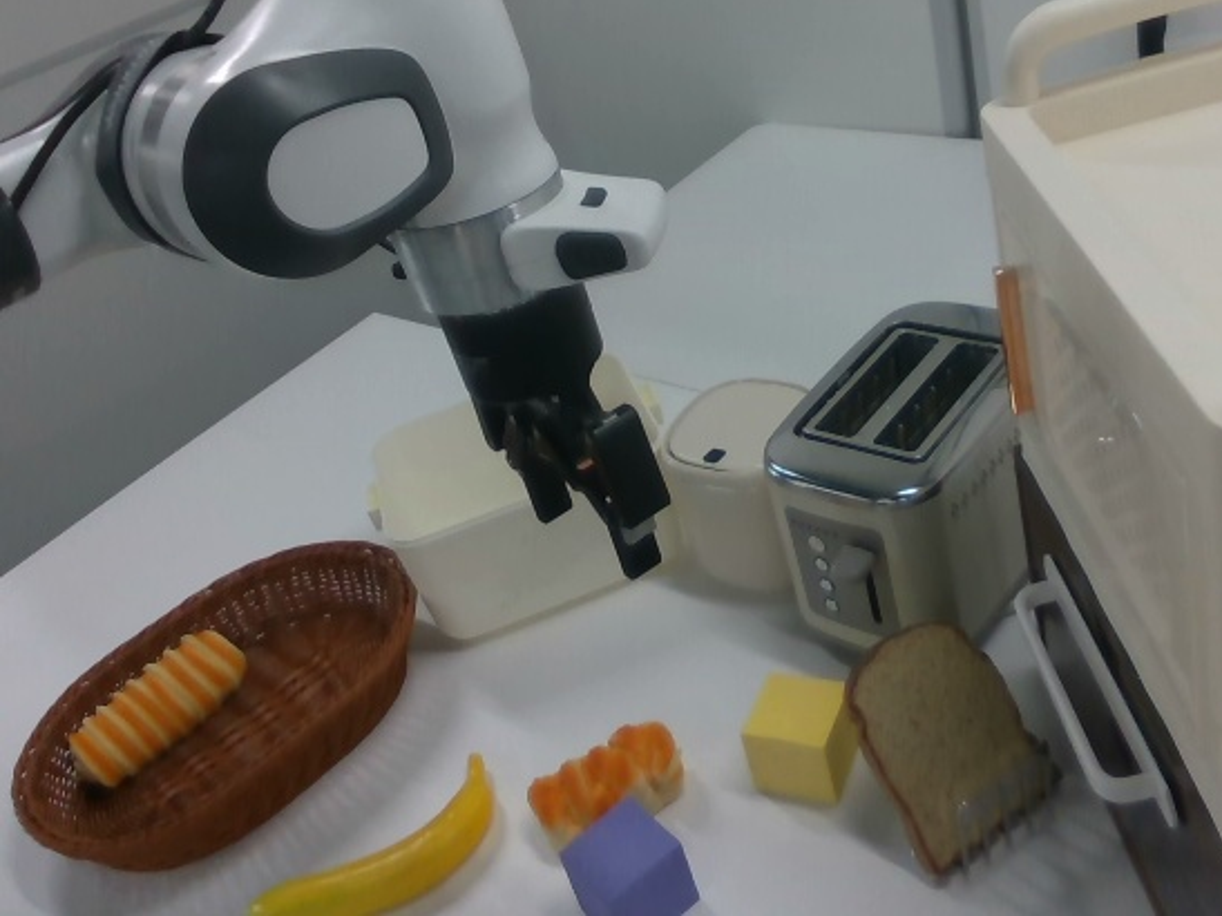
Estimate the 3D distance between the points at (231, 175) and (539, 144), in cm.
15.3
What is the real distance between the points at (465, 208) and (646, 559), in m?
0.210
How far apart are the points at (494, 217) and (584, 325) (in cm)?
8.1
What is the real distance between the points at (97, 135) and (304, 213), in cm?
12.5
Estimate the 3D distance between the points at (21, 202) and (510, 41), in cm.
22.3
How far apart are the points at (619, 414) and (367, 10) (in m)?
0.220
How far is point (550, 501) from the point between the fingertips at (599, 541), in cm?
4.5
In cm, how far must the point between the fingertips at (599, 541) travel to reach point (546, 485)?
4.9
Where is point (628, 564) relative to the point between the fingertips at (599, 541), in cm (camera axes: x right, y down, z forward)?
1.9, 0.6, -4.8
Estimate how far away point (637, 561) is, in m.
0.704
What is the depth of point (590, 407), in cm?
68.3
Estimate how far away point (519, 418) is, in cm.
71.3
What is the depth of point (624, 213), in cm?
62.9
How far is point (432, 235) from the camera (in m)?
0.620
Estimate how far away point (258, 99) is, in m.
0.532
